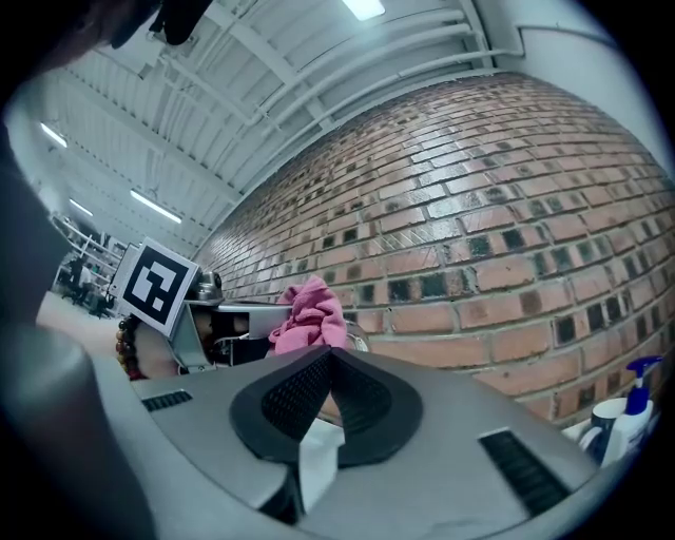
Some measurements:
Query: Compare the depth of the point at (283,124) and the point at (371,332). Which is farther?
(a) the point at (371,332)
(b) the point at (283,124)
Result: b
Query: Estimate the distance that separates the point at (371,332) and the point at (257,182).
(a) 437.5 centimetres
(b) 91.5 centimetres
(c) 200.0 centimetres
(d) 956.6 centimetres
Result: c
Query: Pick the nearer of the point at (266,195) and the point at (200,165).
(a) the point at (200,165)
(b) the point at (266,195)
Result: b
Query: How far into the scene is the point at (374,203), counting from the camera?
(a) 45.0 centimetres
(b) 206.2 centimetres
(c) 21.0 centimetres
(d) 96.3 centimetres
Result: a
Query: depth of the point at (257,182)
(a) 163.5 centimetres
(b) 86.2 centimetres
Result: a
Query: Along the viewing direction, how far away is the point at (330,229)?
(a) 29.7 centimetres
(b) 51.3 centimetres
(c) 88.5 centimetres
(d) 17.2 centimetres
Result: b
